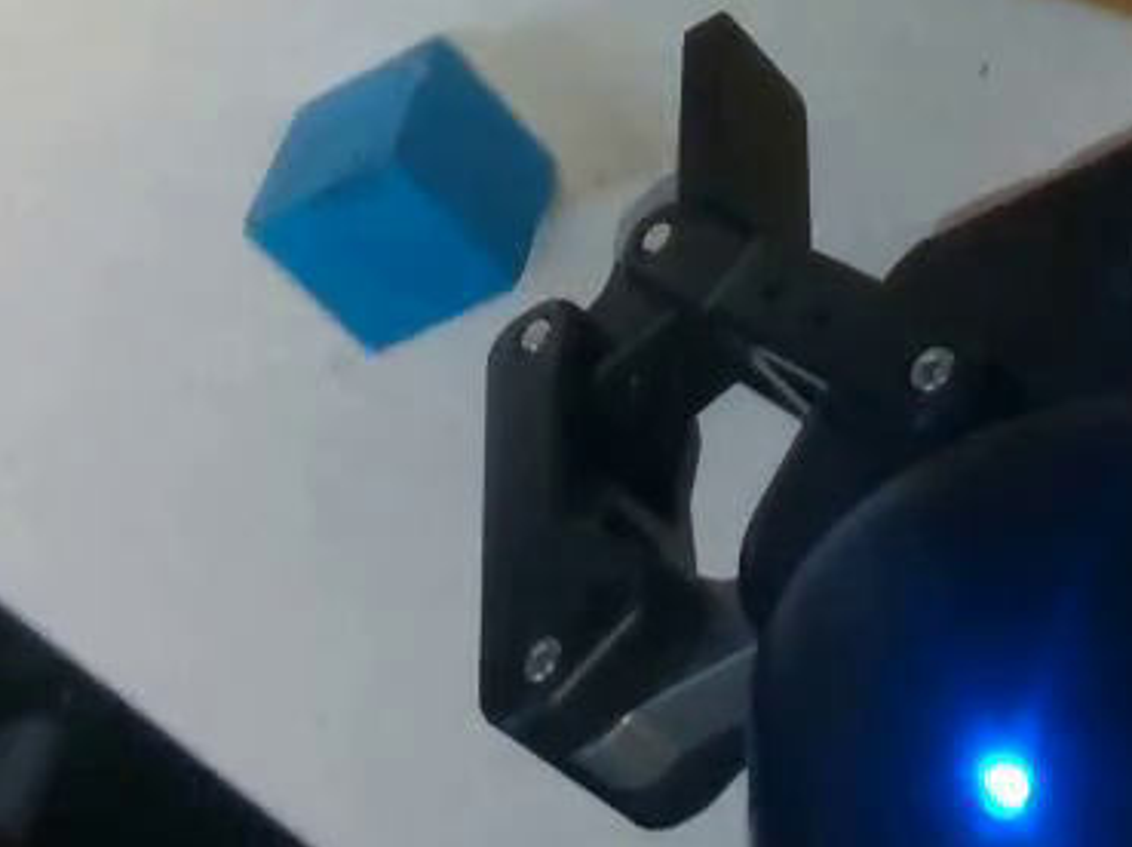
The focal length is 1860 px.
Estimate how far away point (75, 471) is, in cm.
59.0
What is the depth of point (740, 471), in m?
0.565
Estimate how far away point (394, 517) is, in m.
0.591
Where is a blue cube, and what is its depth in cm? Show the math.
Position in the image: (409, 188)
Endpoints: (312, 292), (502, 101)
Size in pixels = sqrt((502 - 312)^2 + (292 - 101)^2) = 269 px
True size: about 6.7 cm
Depth = focal length * true size / size in pixels = 1860 * 6.7 / 269 = 46.3 cm
